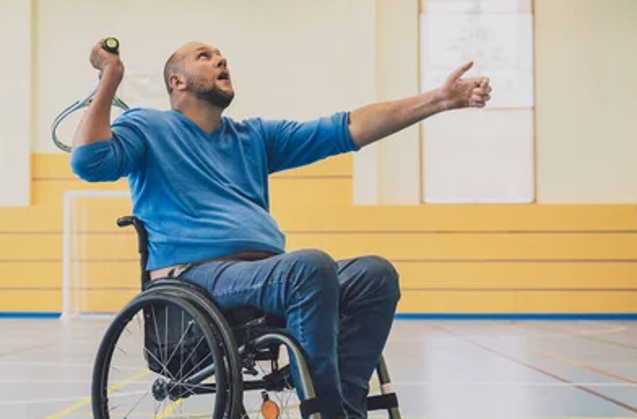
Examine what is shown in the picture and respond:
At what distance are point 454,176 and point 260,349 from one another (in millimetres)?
8811

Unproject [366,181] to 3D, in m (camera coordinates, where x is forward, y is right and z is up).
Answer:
(10.69, 0.54, 0.32)

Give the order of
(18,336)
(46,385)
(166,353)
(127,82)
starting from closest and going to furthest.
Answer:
(166,353) < (46,385) < (18,336) < (127,82)

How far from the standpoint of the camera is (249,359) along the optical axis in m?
2.15

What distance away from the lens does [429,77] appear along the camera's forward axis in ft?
35.4

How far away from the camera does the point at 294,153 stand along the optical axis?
2.53m

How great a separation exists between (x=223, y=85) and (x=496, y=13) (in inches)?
351

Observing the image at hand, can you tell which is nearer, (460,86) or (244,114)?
(460,86)

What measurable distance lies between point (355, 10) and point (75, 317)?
4621mm

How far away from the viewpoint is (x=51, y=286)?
1084 cm

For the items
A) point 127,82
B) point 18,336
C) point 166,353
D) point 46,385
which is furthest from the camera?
point 127,82

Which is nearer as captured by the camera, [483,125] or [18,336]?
[18,336]

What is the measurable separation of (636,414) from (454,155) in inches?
297

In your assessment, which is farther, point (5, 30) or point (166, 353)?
point (5, 30)

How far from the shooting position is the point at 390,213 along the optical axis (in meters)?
10.6

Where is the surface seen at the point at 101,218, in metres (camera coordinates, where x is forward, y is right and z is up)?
(10.69, -2.45, -0.10)

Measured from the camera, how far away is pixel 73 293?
10.6 m

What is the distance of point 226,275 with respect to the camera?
2122 millimetres

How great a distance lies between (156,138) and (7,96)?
30.4 feet

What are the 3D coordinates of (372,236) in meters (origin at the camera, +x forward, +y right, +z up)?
(10.59, 0.61, -0.30)

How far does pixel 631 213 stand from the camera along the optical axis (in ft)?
34.8

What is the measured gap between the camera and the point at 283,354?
5.99 metres

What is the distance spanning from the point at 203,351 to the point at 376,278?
0.43 meters
